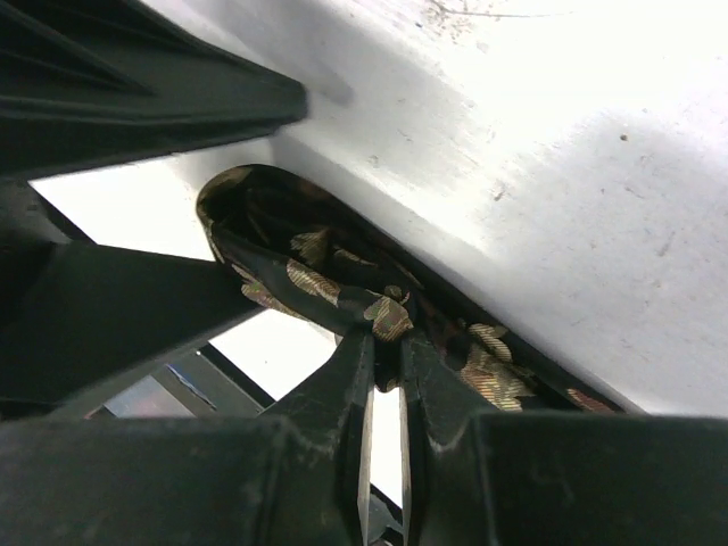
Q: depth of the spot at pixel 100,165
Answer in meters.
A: 0.10m
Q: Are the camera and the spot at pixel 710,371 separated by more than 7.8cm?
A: yes
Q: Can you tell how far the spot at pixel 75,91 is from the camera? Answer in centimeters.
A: 10cm
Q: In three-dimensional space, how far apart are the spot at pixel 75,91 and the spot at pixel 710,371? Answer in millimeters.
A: 150mm
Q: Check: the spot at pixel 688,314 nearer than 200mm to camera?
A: yes
